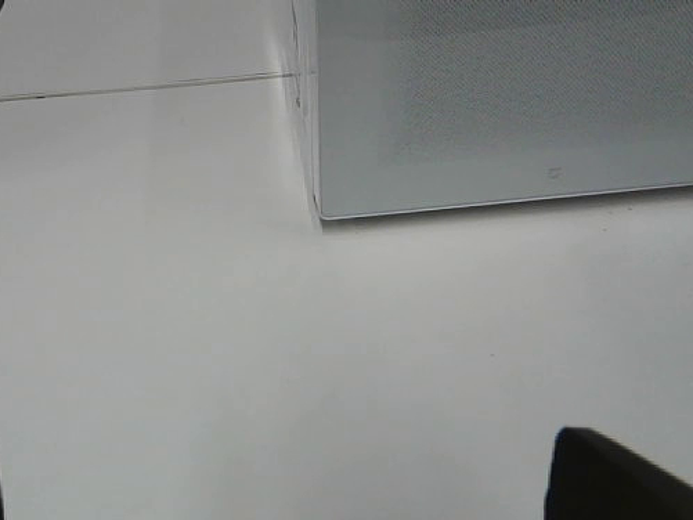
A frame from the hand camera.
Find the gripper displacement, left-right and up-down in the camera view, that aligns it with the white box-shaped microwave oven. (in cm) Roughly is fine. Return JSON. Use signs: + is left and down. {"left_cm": -11, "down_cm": -3}
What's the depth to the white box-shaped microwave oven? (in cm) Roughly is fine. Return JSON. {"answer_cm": 44}
